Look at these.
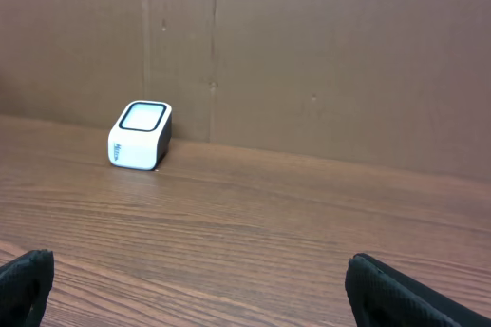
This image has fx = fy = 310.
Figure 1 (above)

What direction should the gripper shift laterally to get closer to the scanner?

left

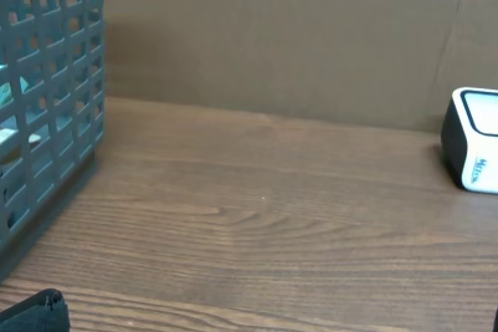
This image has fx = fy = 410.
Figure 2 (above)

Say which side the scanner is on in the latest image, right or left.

right

